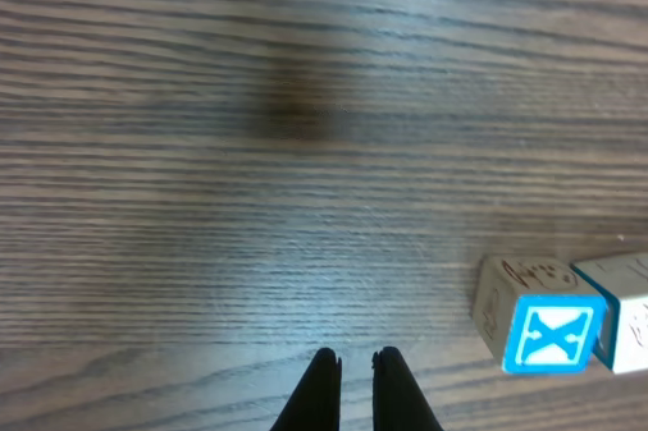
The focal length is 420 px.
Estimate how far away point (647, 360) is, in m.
0.141
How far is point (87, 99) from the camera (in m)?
0.127
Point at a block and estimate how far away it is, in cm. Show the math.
Pixel: (538, 311)
Endpoints: (473, 315), (603, 315)
Apparent size = 603 − 473 = 130 px
Physical size ≈ 4.4 cm
Distance from the camera = focal length × physical size ÷ apparent size = 420 × 4.4 ÷ 130 = 14.2 cm
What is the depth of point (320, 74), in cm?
13.0
